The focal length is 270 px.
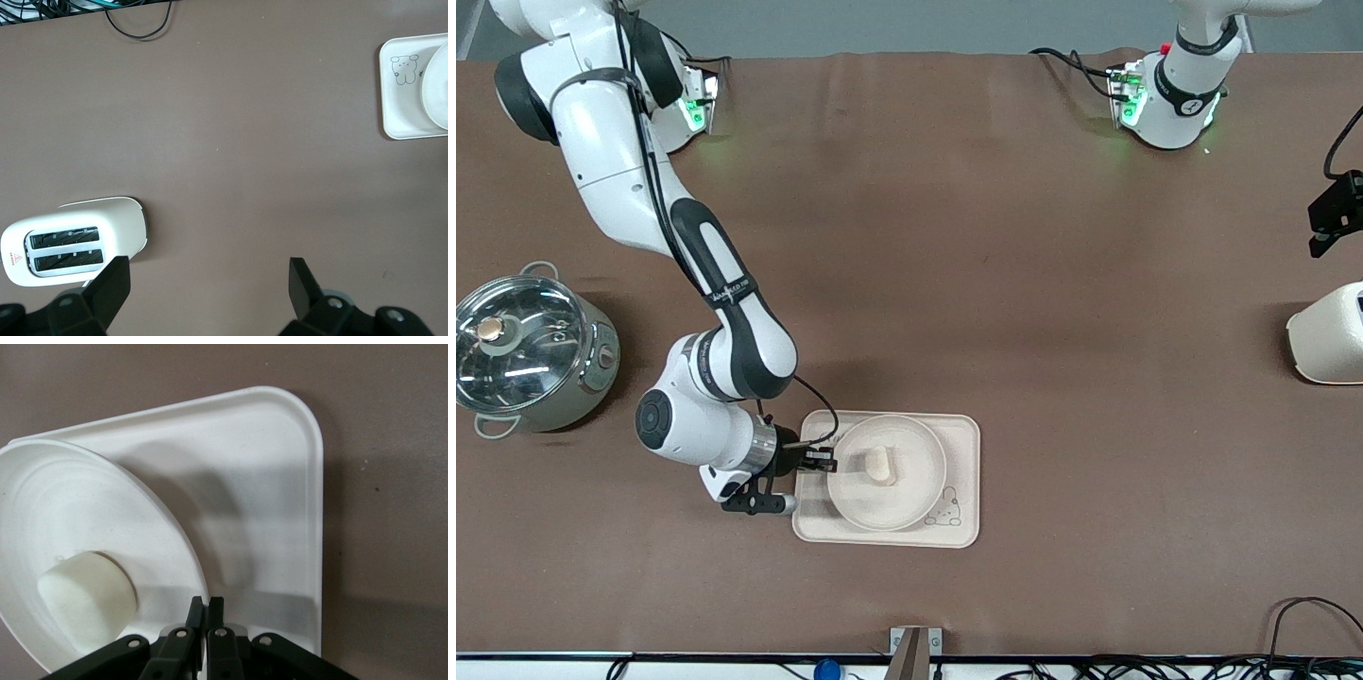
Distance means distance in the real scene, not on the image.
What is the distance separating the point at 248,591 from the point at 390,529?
83 mm

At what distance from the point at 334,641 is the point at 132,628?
0.140m

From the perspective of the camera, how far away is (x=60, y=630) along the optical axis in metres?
0.217

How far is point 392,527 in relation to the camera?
0.126 m

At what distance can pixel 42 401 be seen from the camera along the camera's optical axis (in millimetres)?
244

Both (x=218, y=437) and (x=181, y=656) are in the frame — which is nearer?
(x=181, y=656)

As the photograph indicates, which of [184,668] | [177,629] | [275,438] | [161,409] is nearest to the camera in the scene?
[184,668]

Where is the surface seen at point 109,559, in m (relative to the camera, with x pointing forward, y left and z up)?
(0.187, 0.081, -0.032)

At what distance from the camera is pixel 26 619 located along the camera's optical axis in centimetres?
20.7

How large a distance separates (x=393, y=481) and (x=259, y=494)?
64 mm

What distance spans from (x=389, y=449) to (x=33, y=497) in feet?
0.707

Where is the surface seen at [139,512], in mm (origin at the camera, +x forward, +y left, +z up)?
(163, 52, 1)

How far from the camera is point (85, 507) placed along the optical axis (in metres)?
0.180

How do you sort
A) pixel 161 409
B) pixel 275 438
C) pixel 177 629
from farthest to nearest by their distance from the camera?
1. pixel 161 409
2. pixel 275 438
3. pixel 177 629

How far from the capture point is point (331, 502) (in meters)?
0.137

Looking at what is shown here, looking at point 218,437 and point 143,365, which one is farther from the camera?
point 143,365

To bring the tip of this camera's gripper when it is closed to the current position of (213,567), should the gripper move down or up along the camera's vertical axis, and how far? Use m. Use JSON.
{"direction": "up", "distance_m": 0.025}

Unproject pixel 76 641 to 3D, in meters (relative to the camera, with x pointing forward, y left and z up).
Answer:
(0.162, 0.090, -0.077)

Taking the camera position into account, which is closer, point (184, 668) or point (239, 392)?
point (184, 668)

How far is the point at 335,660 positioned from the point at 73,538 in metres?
0.187

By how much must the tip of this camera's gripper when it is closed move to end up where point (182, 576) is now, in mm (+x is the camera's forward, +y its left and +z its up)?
(2, 16, 21)

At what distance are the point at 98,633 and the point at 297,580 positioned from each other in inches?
4.72

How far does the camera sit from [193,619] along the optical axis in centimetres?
13.1

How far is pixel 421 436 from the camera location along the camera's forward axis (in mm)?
116

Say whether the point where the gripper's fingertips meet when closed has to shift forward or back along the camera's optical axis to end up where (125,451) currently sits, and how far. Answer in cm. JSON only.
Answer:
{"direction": "forward", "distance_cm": 3.1}

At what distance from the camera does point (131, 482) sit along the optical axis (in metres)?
0.139

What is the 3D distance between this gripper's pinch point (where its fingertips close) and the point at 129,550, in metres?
0.065
